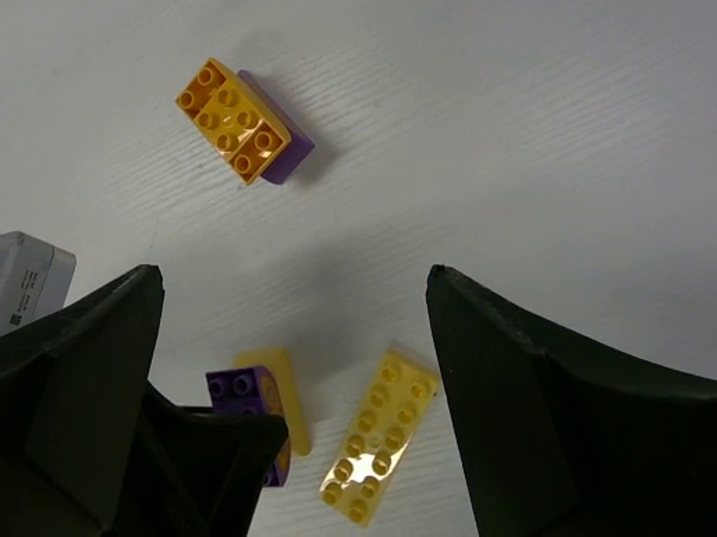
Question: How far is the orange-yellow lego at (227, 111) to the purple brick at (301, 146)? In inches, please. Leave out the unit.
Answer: 1.7

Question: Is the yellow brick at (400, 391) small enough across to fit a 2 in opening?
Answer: Yes

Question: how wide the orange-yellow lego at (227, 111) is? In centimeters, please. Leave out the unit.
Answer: 3.3

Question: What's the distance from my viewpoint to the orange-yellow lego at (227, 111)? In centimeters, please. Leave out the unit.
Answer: 27.9

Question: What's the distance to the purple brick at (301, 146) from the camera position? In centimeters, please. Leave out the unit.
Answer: 29.4

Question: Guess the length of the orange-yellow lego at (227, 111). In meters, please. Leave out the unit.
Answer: 0.058

